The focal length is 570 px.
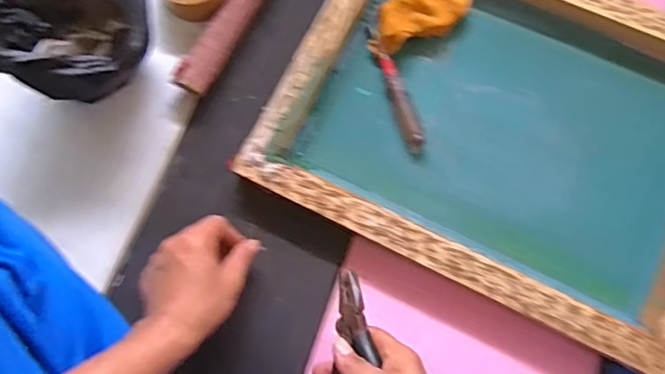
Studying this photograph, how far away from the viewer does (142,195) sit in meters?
0.640

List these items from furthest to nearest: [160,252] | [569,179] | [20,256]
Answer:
[569,179], [160,252], [20,256]

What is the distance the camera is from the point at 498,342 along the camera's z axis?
616mm

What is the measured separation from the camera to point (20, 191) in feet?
2.067

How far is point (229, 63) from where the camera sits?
2.111ft

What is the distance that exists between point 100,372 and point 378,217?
0.290 meters

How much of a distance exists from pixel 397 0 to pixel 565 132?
0.233 m

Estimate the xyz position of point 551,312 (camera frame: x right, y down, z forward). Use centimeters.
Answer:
(21.1, 11.8, 56.7)

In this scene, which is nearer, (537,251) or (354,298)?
(354,298)

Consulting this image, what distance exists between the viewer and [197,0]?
0.636 meters

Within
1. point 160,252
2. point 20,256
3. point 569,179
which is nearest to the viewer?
point 20,256

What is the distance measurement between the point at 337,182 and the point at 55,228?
31.0cm

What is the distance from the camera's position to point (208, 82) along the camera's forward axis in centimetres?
63.8

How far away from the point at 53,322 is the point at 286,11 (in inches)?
15.85

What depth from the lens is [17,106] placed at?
2.114ft

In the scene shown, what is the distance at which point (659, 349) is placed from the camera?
1.824 feet

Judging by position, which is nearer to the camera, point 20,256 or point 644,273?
point 20,256

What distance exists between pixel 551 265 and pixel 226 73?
41.1 centimetres

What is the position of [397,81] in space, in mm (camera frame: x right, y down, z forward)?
(73, -121, 640)

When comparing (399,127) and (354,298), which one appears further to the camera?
(399,127)

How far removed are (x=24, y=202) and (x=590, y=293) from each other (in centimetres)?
60.7

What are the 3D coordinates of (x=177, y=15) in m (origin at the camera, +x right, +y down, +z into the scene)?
(-0.177, -0.197, 0.633)

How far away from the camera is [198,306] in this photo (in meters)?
0.509
